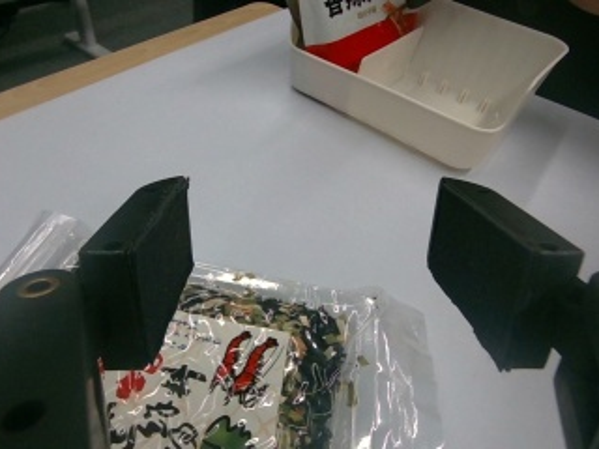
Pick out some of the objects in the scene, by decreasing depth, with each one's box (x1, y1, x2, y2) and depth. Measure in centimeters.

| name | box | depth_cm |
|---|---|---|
| white plastic basket | [290, 0, 567, 170] | 45.6 |
| red and white packet | [300, 0, 419, 73] | 38.7 |
| clear plastic food packet | [103, 264, 444, 449] | 22.0 |

